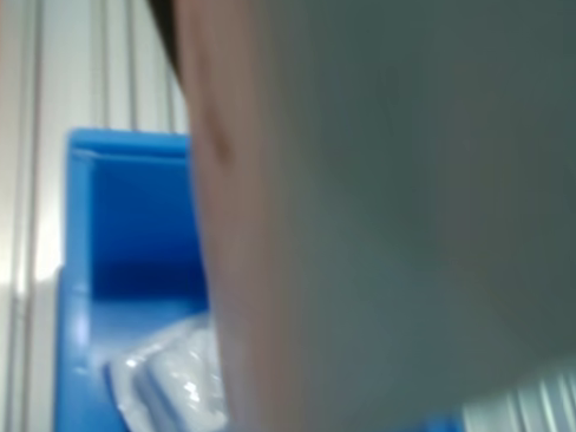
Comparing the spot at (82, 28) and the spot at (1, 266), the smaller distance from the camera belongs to the spot at (1, 266).
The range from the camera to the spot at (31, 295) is 0.375 m.
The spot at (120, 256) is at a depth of 0.381 m.
